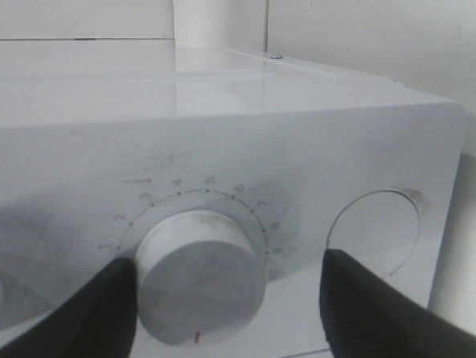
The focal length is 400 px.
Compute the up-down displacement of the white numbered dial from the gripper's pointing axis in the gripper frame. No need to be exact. 1 cm up
